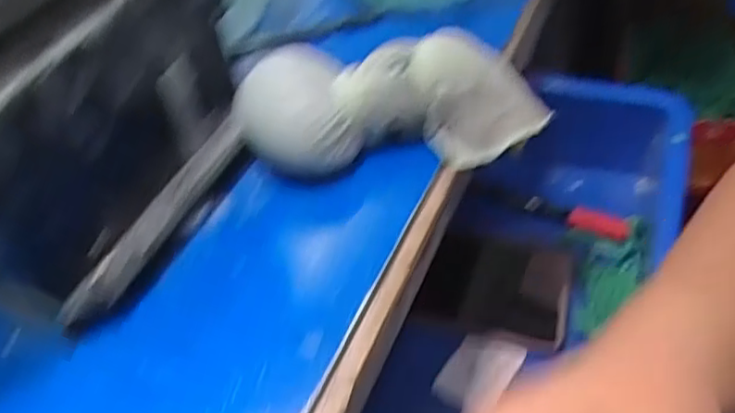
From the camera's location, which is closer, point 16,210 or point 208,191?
point 16,210

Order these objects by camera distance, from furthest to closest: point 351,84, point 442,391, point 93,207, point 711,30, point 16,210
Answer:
point 711,30 > point 442,391 > point 351,84 > point 93,207 > point 16,210

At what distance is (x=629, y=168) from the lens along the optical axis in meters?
0.487

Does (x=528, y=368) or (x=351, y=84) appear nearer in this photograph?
(x=351, y=84)

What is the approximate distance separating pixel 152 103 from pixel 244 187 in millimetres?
60

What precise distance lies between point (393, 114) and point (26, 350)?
0.638ft

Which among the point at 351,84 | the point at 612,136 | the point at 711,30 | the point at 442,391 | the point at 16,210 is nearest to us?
the point at 16,210

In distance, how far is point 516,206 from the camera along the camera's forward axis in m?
0.481

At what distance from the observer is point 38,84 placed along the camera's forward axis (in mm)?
241

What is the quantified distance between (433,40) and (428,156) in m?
0.057

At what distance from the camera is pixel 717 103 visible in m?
0.674

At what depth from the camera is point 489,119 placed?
337mm

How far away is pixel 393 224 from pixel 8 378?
190mm

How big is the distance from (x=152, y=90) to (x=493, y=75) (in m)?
0.163

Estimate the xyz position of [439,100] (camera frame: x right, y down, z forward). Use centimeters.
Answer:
(3.4, -5.1, 32.6)

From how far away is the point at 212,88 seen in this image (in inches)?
13.29

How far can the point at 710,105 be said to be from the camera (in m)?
0.671

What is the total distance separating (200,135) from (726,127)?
48.5cm

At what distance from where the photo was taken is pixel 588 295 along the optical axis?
0.441 metres

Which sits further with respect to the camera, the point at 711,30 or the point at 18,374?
the point at 711,30

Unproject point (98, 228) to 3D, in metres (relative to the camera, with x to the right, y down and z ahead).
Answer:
(-0.114, 0.009, 0.288)

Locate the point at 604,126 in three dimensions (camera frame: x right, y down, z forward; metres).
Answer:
(0.160, -0.054, 0.460)

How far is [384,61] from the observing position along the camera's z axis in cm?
32.2
